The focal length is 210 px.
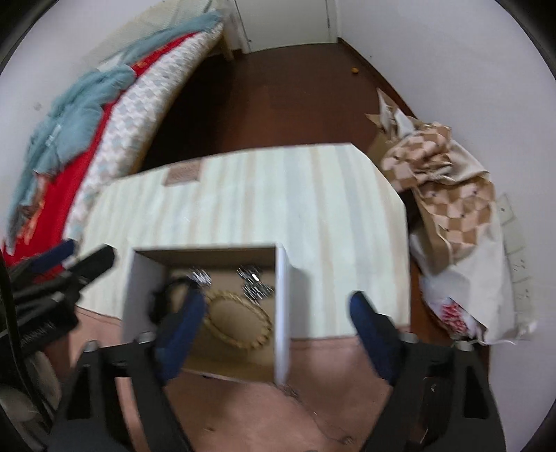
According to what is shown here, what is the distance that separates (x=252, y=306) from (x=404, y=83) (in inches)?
48.57

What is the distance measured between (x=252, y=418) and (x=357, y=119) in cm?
117.5

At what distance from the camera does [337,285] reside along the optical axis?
227 millimetres

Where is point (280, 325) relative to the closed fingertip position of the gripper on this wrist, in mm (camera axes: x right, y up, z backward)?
(2, -32, -26)

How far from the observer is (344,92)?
1.020 m

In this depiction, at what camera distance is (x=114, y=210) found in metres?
0.335

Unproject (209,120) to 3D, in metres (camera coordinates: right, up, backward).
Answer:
(-0.398, 0.684, -1.087)

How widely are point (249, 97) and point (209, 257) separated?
1.265 metres

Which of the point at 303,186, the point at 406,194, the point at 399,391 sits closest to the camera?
the point at 399,391

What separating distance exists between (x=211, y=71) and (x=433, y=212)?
1.978 metres

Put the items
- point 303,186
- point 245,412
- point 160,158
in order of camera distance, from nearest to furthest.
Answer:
point 245,412
point 303,186
point 160,158

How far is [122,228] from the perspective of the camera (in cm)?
31.2

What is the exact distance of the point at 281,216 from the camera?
270 mm

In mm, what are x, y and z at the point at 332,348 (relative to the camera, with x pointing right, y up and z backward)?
(60, -120, -202)

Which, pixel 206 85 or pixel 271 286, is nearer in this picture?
pixel 271 286

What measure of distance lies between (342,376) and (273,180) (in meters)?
0.261

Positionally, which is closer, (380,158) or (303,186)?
(303,186)

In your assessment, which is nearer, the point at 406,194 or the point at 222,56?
the point at 406,194

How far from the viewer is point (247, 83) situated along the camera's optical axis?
1.202 meters

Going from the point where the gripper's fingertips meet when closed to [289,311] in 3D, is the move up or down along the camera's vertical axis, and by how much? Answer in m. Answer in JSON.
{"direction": "down", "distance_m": 0.042}

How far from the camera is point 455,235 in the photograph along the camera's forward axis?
411 mm

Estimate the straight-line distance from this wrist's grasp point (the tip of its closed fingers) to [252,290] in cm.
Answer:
11.4

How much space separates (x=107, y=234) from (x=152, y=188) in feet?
0.426

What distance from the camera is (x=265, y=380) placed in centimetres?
14.5

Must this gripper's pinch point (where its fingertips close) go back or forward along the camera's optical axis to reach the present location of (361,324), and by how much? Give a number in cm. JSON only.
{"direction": "back", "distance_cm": 3.7}

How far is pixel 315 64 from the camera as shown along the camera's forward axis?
1.208m

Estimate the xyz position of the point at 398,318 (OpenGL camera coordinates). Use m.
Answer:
(0.137, -0.093, -0.202)
